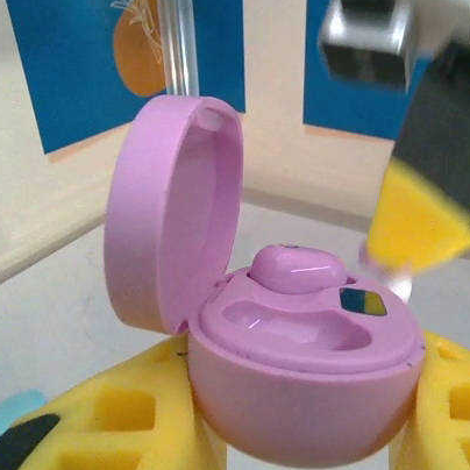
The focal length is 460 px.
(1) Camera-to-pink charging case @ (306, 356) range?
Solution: Roughly 62 mm from the viewpoint.
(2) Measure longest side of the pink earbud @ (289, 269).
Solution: I'd say 19 mm.
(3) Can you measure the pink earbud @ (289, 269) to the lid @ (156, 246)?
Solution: Roughly 31 mm in a straight line.
